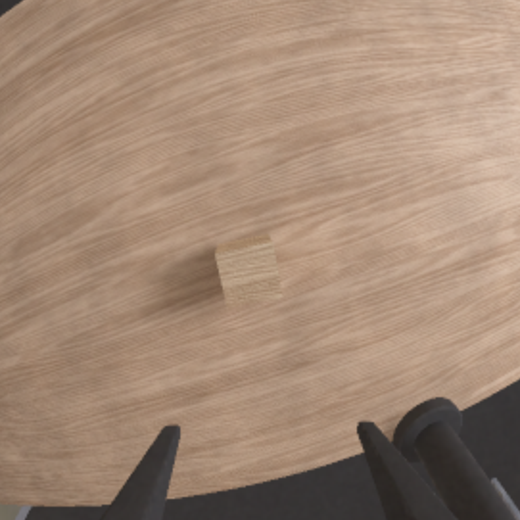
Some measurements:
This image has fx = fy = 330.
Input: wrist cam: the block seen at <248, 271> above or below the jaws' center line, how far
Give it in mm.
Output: Up 26 millimetres.
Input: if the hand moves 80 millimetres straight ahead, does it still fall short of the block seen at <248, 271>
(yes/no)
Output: Yes.
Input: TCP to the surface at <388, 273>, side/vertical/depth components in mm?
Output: Right 117 millimetres, up 16 millimetres, forward 182 millimetres.
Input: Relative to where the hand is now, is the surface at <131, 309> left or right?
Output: Left.
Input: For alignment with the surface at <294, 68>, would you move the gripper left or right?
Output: Right.
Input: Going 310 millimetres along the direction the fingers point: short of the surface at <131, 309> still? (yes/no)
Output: No.
